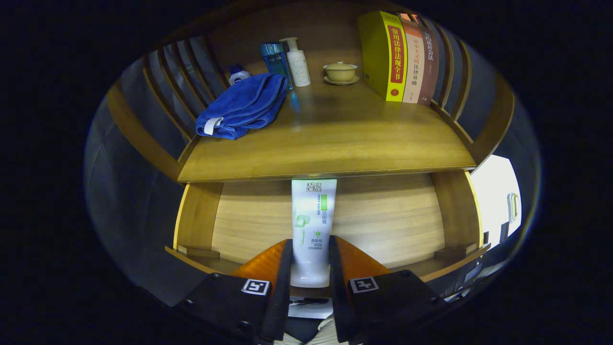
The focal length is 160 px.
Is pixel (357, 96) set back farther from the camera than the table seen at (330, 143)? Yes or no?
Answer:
yes
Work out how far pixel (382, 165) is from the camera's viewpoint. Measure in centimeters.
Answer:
about 19.2 centimeters
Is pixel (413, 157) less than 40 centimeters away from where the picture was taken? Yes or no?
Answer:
yes
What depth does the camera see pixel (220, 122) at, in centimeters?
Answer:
about 25.3 centimeters
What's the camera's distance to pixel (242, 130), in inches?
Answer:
about 10.5 inches
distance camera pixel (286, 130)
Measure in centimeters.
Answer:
about 26.7 centimeters
